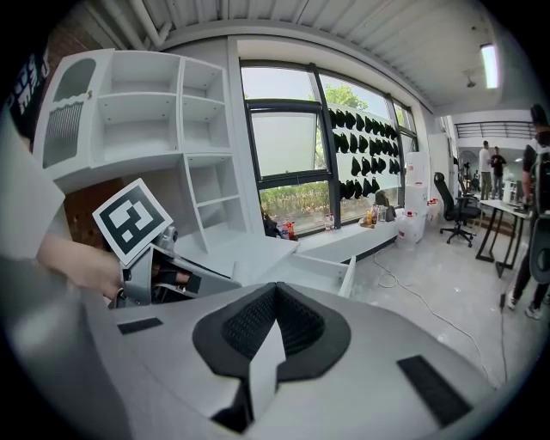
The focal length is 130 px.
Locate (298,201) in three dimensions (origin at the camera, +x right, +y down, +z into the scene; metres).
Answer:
(0.270, -0.206, 1.514)

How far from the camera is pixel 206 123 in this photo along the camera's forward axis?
0.753 meters

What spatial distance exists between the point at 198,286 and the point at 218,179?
866mm

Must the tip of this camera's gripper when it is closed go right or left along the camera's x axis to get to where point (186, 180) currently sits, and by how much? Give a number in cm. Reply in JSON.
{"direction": "left", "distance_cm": 41.6}

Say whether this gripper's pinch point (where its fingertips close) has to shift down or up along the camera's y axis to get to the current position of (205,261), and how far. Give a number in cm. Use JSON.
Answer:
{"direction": "down", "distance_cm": 14.7}

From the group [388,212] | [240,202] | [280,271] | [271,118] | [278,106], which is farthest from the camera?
[388,212]

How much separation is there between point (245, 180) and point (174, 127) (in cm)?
57.3

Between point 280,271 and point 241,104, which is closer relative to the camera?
point 280,271

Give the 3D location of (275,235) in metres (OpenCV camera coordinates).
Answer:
(-0.004, 0.162, 1.232)

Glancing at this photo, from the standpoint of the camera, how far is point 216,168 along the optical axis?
2.730 ft

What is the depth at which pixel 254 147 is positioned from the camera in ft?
3.796

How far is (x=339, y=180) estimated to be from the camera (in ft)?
5.025

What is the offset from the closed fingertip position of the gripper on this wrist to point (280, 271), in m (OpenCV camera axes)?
(0.029, 0.198, 0.482)

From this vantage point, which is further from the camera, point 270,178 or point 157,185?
point 270,178

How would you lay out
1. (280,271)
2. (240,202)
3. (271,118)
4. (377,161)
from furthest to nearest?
(377,161)
(271,118)
(240,202)
(280,271)

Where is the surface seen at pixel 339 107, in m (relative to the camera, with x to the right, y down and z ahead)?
(0.857, -1.490, 1.321)

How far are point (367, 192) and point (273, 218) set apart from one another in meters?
1.412

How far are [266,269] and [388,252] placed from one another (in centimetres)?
190.1

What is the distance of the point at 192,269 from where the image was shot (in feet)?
0.402

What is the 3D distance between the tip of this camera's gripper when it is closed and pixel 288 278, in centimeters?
51.0

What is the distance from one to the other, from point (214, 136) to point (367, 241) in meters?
1.874

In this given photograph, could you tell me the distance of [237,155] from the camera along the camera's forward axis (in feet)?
2.895

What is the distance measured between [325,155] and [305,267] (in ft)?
4.402

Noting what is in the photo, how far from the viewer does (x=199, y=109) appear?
23.00 inches

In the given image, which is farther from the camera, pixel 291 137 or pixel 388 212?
pixel 388 212

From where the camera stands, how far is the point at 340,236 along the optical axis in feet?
4.432

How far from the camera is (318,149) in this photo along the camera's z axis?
1.416 metres
